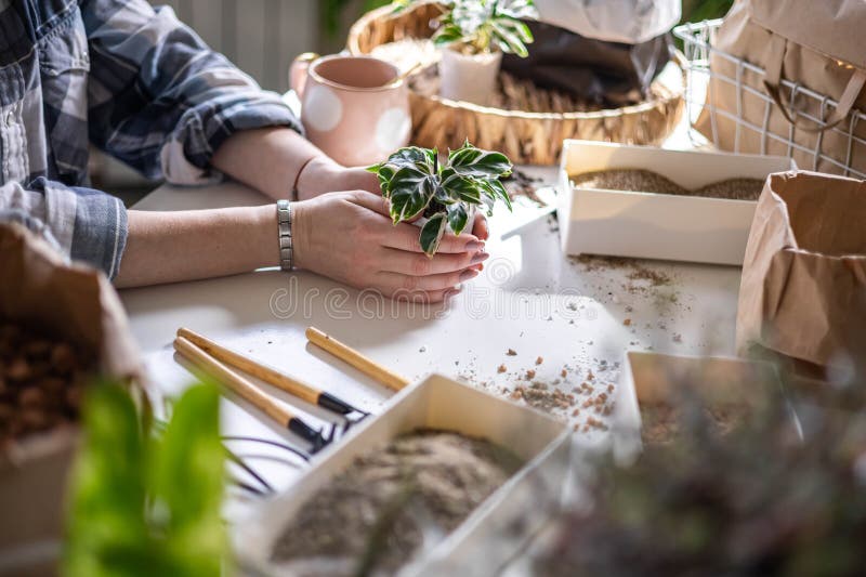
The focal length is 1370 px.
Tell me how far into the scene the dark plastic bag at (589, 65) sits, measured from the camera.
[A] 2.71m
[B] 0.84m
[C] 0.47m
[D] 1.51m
D
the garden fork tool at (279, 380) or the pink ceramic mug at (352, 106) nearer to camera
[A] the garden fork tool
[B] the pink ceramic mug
A
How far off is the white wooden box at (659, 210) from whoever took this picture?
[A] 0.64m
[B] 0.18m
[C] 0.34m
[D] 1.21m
D
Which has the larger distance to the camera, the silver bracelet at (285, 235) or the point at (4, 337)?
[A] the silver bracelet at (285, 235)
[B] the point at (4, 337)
A
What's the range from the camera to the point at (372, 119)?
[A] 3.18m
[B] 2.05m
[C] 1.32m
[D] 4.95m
C
